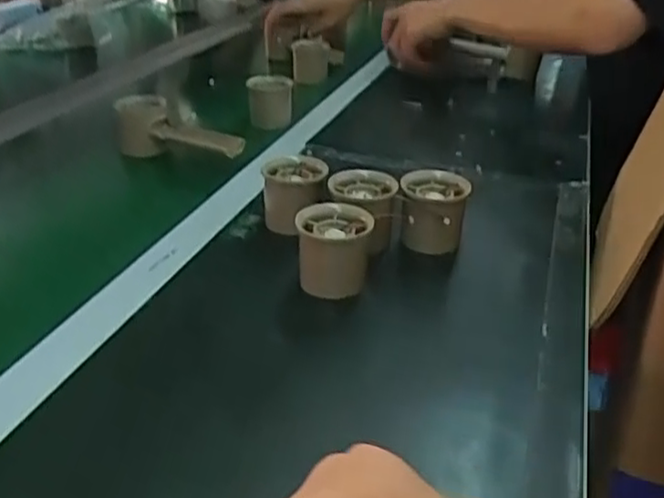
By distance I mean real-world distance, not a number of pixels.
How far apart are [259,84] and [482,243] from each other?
396 mm

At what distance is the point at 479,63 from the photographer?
41.64 inches

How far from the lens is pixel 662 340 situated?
46.1 cm

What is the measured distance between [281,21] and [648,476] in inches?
34.37

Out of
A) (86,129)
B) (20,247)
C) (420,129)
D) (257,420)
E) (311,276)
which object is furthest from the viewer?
(20,247)

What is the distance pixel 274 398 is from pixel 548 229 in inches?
12.45

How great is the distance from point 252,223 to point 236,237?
2.7 cm

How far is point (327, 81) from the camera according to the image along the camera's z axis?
110.9 cm

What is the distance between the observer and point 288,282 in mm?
532

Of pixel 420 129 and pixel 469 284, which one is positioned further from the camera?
pixel 420 129

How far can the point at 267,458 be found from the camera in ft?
1.395

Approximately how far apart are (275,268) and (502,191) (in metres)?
0.264

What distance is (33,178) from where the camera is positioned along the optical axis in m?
1.760

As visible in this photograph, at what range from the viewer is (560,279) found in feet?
1.837

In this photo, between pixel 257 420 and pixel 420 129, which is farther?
pixel 420 129

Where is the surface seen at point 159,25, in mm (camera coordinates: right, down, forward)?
(-401, -517, 1624)

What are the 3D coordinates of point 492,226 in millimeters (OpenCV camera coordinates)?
(142, -20, 620)

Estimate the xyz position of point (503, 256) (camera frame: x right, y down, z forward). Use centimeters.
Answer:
(14.5, 0.7, 59.2)

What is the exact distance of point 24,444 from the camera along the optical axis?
388mm

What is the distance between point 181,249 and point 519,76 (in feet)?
2.285

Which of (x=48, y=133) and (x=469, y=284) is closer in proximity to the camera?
(x=469, y=284)

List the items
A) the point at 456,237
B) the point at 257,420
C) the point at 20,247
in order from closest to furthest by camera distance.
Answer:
the point at 257,420 → the point at 456,237 → the point at 20,247

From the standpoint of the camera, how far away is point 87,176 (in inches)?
68.86
